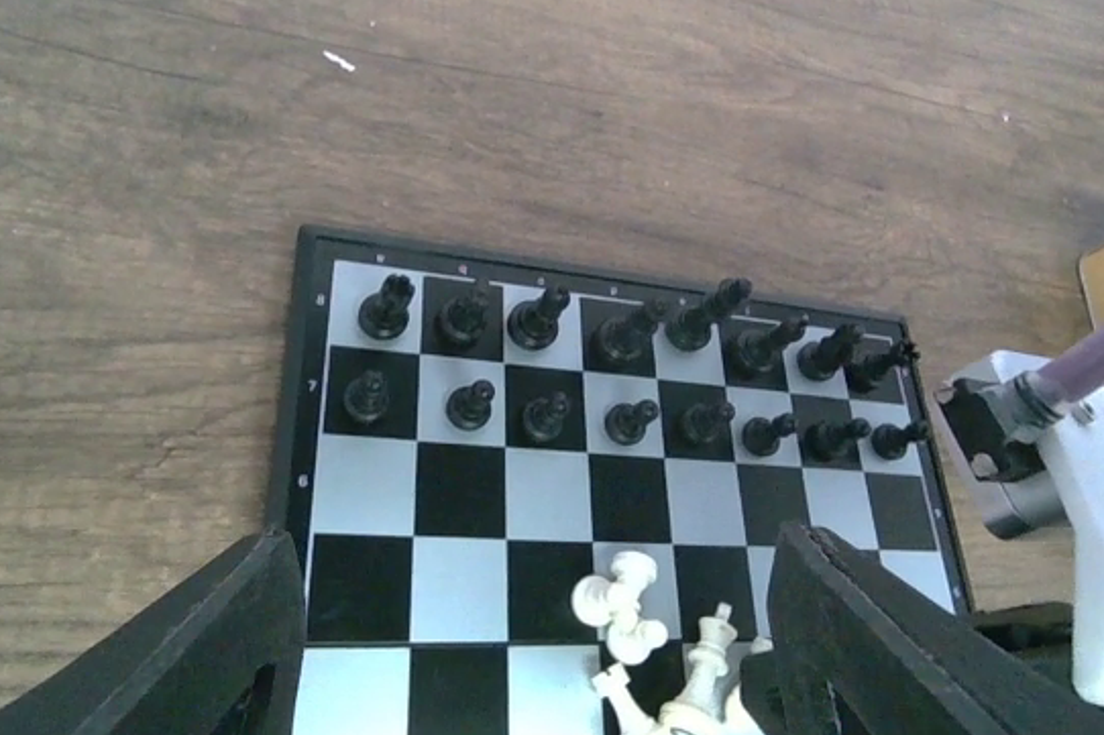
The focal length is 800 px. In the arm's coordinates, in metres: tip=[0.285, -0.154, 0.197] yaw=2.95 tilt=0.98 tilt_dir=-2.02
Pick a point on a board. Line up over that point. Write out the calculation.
Board: at (447, 540)
Going straight down, the gripper lands at: (335, 660)
Gap right in the image ≈ 0.033 m
Gap up in the image ≈ 0.037 m
Image right, in the arm's axes = (cos(yaw), sin(yaw)) = (cos(2.95), sin(2.95)) = (-0.982, 0.190)
Image up, in the arm's axes = (-sin(yaw), cos(yaw)) = (-0.190, -0.982)
Move = gap right × image right + gap up × image up = 0.033 × (-0.982, 0.190) + 0.037 × (-0.190, -0.982) = (-0.039, -0.030) m
New position = tip + move = (0.285, -0.154) + (-0.039, -0.030) = (0.246, -0.184) m
Distance to move = √((-0.039)² + (-0.030)²) = 0.049 m
Already lined up (within 0.02 m)? 0.049 ≥ 0.02, so no
